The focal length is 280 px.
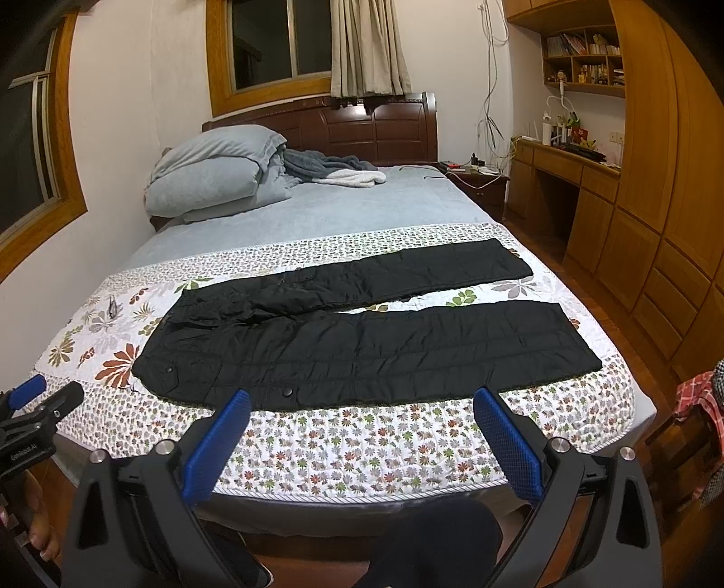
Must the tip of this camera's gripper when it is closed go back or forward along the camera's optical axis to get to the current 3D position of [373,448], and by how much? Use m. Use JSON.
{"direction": "forward", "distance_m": 0.207}

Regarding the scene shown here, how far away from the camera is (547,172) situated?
1.517 m

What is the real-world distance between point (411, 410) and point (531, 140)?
2.281 metres

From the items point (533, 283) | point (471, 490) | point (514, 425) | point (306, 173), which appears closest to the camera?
point (514, 425)

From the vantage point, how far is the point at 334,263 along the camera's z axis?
775mm

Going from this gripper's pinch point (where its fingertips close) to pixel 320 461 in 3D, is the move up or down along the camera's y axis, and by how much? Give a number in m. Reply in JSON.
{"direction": "down", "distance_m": 0.169}

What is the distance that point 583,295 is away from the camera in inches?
51.73

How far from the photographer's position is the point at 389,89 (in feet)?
4.982

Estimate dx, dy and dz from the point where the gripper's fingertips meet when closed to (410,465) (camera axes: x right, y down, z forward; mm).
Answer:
(62, 164, 182)

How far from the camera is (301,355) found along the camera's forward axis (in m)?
0.466

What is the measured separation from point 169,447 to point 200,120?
99.49 inches

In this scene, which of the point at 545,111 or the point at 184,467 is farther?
the point at 545,111

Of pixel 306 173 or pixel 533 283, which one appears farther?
pixel 306 173

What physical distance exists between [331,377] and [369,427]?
10.4cm

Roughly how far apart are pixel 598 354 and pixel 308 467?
56.4 centimetres

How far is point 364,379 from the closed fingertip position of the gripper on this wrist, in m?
0.295

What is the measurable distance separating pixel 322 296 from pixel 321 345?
0.456ft

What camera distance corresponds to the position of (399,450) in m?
0.329

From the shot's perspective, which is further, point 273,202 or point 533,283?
point 273,202

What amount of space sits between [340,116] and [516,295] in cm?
182.2

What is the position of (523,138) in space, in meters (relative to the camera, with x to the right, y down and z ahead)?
(1.309, -1.364, 1.660)

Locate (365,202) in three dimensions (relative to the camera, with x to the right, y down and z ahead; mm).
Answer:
(20, -463, 1173)

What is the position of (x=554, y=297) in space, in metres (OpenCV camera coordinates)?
(0.447, -0.024, 0.533)

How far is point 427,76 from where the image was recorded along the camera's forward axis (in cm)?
152.8

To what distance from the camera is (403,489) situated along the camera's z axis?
292 millimetres

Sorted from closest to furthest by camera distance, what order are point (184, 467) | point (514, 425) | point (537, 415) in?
1. point (184, 467)
2. point (514, 425)
3. point (537, 415)

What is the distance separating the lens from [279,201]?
1.317 metres
